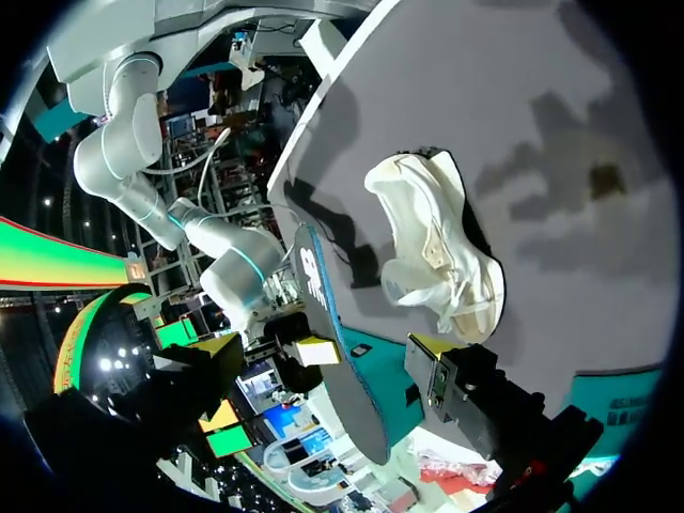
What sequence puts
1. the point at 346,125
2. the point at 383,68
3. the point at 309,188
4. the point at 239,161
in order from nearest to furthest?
the point at 383,68, the point at 346,125, the point at 309,188, the point at 239,161

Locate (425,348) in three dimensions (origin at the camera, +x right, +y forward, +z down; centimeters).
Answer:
(4.3, 9.2, 4.4)

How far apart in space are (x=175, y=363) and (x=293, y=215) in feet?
2.575

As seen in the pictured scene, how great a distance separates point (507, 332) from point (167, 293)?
2.417 metres

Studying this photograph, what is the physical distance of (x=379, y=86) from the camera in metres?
0.302

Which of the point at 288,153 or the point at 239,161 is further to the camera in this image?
the point at 239,161

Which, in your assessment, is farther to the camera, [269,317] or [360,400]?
[269,317]

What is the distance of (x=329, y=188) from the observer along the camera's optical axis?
21.84 inches

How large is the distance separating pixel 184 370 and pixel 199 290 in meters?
2.466

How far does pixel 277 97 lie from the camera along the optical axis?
207.3cm

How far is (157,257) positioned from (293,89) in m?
2.093

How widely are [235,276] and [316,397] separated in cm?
533.8

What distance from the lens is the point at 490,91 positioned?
0.546 ft

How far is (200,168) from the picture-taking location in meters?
2.091

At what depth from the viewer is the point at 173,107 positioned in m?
3.203

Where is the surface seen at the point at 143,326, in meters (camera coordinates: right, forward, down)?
(-5.455, 4.610, 2.100)

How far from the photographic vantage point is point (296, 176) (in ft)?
2.275

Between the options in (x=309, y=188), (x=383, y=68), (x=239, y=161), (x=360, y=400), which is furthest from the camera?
(x=239, y=161)

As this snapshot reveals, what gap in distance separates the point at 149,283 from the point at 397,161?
7.796 feet

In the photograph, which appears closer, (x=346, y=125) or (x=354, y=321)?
(x=346, y=125)

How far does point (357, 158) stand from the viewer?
0.427 m

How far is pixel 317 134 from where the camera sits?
512 millimetres

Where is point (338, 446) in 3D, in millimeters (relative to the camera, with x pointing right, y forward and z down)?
(148, 3913, 4542)
